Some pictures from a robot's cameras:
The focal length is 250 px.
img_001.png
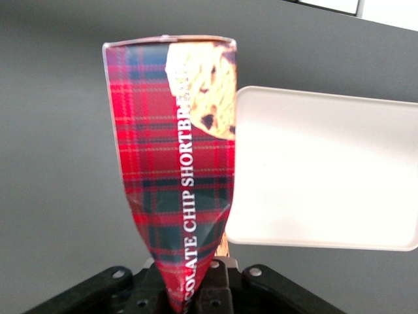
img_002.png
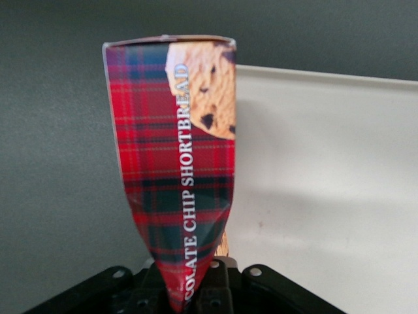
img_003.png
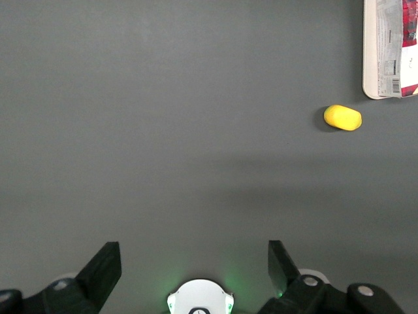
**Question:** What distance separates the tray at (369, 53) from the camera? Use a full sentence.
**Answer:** In this image, the depth of the tray at (369, 53) is roughly 551 mm.

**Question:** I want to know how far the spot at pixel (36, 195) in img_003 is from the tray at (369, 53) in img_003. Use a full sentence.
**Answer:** Going straight from the spot at pixel (36, 195) in img_003 to the tray at (369, 53) in img_003 covers 861 mm.

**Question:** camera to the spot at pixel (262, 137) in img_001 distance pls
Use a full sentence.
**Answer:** The distance between the camera and the spot at pixel (262, 137) in img_001 comes out to 432 mm.

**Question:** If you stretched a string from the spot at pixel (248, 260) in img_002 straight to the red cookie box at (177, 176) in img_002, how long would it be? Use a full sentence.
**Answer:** The real-world distance between the spot at pixel (248, 260) in img_002 and the red cookie box at (177, 176) in img_002 is approximately 165 mm.

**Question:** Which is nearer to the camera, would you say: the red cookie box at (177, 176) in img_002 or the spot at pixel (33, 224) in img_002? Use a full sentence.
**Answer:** Of the two, the red cookie box at (177, 176) in img_002 and the spot at pixel (33, 224) in img_002, the one nearest the camera is the red cookie box at (177, 176) in img_002.

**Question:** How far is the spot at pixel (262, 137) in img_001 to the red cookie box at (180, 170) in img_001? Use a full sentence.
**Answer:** The red cookie box at (180, 170) in img_001 lies at a distance from the spot at pixel (262, 137) in img_001 of about 364 mm.

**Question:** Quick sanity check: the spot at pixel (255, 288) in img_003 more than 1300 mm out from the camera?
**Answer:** No

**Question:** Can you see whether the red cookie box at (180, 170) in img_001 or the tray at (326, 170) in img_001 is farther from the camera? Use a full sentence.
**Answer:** Of the red cookie box at (180, 170) in img_001 and the tray at (326, 170) in img_001, the more remote from the camera is the tray.

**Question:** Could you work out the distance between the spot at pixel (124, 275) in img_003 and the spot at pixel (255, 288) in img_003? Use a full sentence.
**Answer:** From the spot at pixel (124, 275) in img_003 to the spot at pixel (255, 288) in img_003 it is 370 mm.

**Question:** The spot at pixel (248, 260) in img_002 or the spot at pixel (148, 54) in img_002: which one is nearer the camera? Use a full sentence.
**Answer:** Of the spot at pixel (248, 260) in img_002 and the spot at pixel (148, 54) in img_002, the lower depth value goes to the spot at pixel (148, 54) in img_002.

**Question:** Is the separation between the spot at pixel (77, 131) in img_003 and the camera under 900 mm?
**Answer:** Yes

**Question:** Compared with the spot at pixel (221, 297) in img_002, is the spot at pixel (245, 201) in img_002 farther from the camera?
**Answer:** Yes

